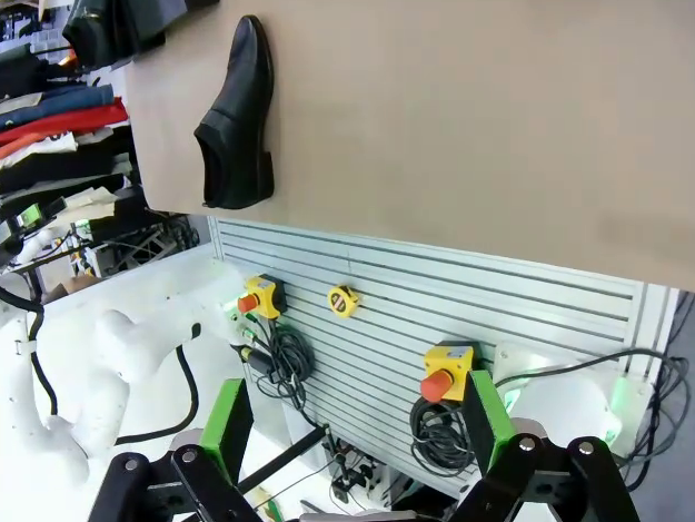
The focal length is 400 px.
Estimate how far from the lens the spot at x=673, y=120 is. Answer in millimetres.
=> 222
Report the point-to-point distance between the spot at x=652, y=484 and the spot at x=307, y=272. Answer in millimetres.
=> 1492
Camera-wise, the spot at x=457, y=160 or the spot at x=652, y=484, which is closer?
=> spot at x=457, y=160
Determine whether the spot at x=307, y=272 is positioned farther from the camera than the spot at x=73, y=208. Write 1 for yes and 0 for no.
=> 0
Do you think the spot at x=91, y=179 or the spot at x=286, y=178 is closer to the camera?
=> spot at x=286, y=178
How far is the spot at x=673, y=120 away from the spot at x=73, y=208, in millimetres?
=> 1931
Could you work out the distance between the spot at x=457, y=160 and the spot at x=286, y=178, in millimetres?
=> 267
